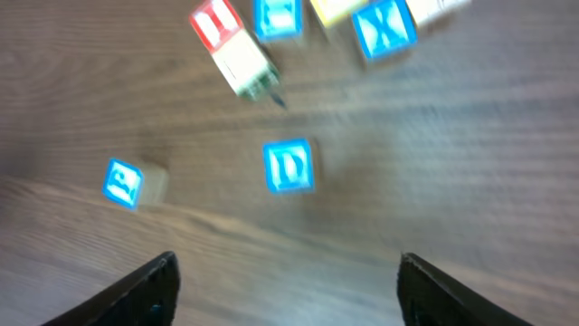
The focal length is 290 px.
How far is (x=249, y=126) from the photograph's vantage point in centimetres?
22.2

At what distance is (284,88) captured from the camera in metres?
0.21

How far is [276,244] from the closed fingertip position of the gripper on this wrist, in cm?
12.6

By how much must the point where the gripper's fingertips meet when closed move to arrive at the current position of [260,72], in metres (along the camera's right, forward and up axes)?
(-0.017, 0.093, 0.092)

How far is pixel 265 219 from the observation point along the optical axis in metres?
0.22

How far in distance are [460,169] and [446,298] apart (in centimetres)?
14.0

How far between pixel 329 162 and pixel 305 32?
94 mm

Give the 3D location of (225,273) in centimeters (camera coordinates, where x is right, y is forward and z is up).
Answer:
(-4.8, 23.0, -8.8)

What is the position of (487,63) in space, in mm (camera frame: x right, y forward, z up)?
(123, 178, 60)

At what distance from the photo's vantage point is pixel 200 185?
0.769ft

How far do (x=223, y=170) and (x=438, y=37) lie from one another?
17.4cm

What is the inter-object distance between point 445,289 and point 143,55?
268 mm

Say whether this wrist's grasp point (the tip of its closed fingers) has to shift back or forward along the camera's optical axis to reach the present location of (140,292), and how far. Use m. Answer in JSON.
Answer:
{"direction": "back", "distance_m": 0.024}

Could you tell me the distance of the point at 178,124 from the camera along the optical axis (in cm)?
23.9

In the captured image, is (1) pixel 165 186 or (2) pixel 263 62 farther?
(1) pixel 165 186

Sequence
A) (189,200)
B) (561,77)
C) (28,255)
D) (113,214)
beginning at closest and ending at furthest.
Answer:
1. (561,77)
2. (189,200)
3. (113,214)
4. (28,255)

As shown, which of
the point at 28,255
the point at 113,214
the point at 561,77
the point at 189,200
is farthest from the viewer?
the point at 28,255

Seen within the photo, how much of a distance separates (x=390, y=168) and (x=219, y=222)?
0.13 metres

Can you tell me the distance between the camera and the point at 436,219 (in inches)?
7.38

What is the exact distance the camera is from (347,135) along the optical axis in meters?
0.20

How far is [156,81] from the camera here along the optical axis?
0.24m

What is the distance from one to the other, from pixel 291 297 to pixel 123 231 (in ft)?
0.52

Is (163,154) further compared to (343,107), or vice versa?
(163,154)

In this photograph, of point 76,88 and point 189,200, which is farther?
point 76,88

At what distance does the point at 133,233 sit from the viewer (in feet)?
0.83

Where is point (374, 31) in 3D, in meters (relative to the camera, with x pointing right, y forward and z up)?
(0.050, 0.166, 0.074)

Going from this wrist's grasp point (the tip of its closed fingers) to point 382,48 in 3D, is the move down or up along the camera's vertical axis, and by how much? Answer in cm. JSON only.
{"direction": "up", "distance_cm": 9.9}
